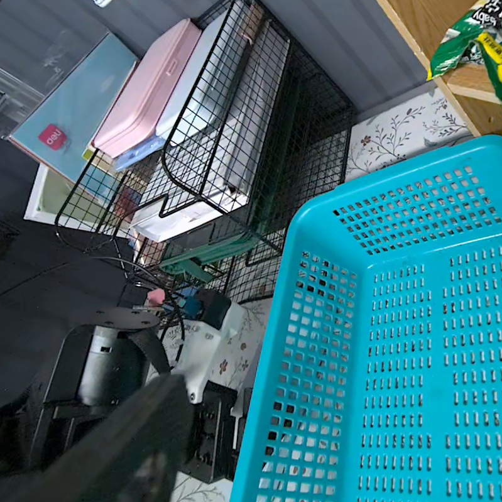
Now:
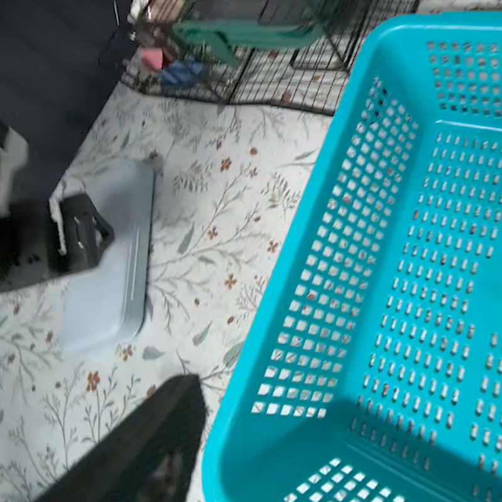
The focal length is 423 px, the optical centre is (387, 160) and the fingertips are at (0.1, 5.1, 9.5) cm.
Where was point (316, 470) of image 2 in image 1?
out of view
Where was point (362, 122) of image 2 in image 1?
[299, 290]
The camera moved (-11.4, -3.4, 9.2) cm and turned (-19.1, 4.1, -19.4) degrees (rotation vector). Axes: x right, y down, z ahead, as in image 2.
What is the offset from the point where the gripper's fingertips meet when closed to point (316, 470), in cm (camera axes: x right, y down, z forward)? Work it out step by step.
In image 1: out of view, so can't triangulate
Depth by eye ~ 28.8 cm
Right of the camera ~ -4.8 cm
Down from the camera ~ 19.7 cm
From the fingertips = (right, down, depth) - fingertips = (-4.8, 19.7, 28.8) - (0.1, 5.1, 9.5) = (-4.9, 14.6, 19.3) cm
Would the fingertips close on that exact spot? no
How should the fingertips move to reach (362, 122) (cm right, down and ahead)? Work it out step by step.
In image 1: (299, 290)
Lens distortion: small
With the camera's turn undone = (299, 290) rotated by (19.1, -4.1, 19.4) degrees = (256, 108)
Disparity in x = 256 - 362 = -106 px
Pixels from centre = 256 - 387 = -131 px
Depth = (focal length * move right - pixels from centre * move ahead) / disparity = (423 * (-11.4) - (-131) * 9.2) / (-106) = (-4822.2 - (-1205.2)) / (-106) = -3617 / (-106) = 34.1 cm
Right of the camera ~ -2.0 cm
Down from the camera ~ -2.9 cm
From the fingertips = (right, down, depth) - fingertips = (-2.0, -2.9, 34.1) - (0.1, 5.1, 9.5) = (-2.1, -8.0, 24.6) cm
Would the fingertips close on that exact spot? no
